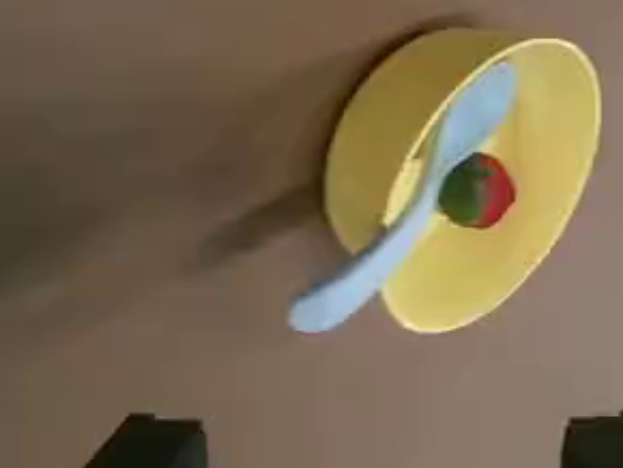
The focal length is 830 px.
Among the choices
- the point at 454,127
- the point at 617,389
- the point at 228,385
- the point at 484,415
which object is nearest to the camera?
the point at 454,127

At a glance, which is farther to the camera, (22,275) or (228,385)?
(228,385)

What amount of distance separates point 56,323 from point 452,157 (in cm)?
14.6

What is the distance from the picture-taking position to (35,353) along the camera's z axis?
0.869 ft

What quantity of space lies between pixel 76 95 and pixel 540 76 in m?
0.174

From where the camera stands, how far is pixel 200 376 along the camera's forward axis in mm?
317

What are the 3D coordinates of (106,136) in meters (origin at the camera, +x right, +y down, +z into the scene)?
(-0.056, -0.028, 0.243)

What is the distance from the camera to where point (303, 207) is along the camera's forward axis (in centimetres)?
30.6

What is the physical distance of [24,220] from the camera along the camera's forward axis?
0.240m

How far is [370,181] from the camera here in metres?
0.271

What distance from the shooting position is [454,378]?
443 millimetres

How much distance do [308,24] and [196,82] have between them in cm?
4.2

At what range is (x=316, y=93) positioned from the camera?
0.928 ft

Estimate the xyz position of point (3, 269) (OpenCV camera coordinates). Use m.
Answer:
(-0.083, 0.009, 0.244)

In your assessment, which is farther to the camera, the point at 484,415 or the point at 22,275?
the point at 484,415

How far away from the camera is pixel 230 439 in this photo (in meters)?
0.346

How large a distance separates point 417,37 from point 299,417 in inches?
6.73

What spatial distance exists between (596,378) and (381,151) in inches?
15.33

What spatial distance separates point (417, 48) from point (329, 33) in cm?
3.2

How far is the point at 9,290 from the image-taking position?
0.248 meters

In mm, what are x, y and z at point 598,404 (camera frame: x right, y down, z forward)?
(217, 130, 616)

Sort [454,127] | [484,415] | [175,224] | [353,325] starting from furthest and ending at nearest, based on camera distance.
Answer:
1. [484,415]
2. [353,325]
3. [454,127]
4. [175,224]

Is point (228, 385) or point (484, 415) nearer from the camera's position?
point (228, 385)
